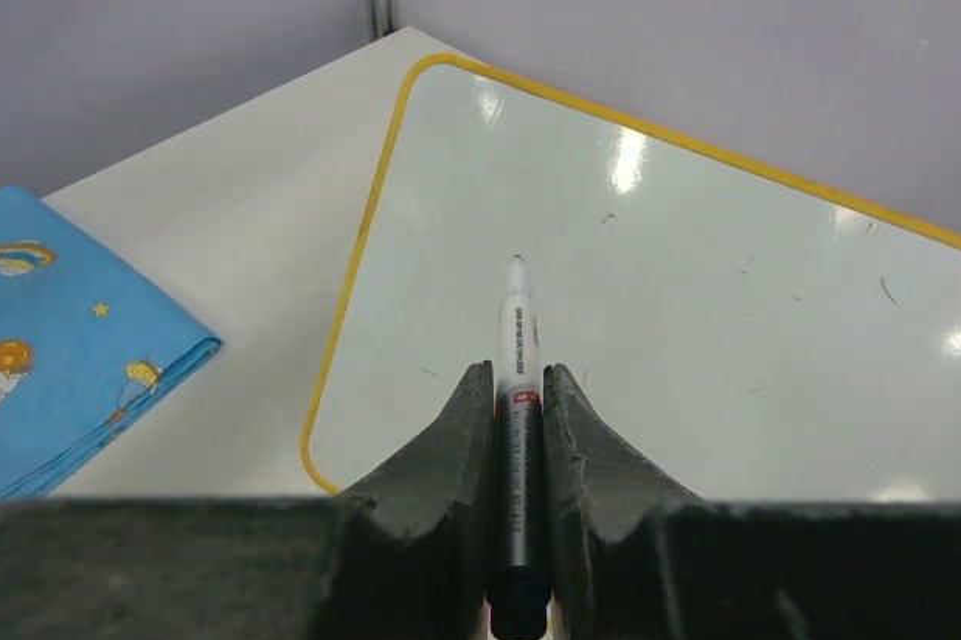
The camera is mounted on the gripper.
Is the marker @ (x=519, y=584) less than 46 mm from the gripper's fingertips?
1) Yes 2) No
2) No
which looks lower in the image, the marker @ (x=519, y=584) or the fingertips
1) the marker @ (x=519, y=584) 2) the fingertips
1) the marker @ (x=519, y=584)
